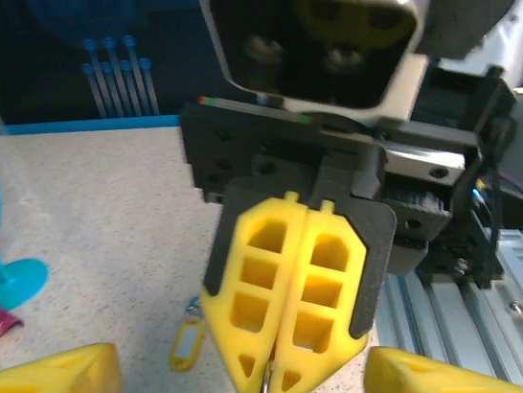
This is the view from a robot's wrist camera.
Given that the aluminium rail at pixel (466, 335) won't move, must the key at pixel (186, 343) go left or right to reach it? right
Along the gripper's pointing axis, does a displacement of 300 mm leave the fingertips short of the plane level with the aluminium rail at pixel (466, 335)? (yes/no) no
